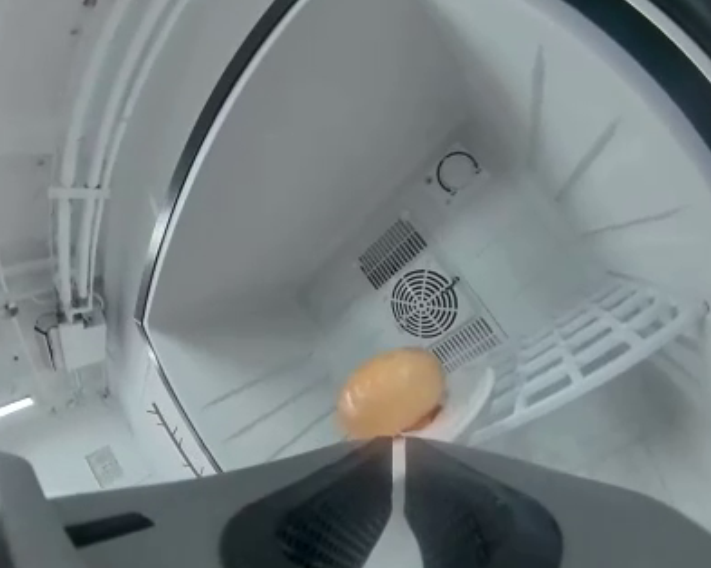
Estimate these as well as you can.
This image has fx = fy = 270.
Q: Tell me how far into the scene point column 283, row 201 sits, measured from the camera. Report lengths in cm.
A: 23.9
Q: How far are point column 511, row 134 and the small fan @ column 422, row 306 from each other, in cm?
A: 19.9
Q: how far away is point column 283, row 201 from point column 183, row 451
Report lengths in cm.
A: 242.5
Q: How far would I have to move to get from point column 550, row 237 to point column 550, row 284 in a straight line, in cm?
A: 4.8
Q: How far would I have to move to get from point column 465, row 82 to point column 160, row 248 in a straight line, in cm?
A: 27.6
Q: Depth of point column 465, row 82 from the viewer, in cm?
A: 17.8
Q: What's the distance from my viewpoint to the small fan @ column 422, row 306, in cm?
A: 30.9
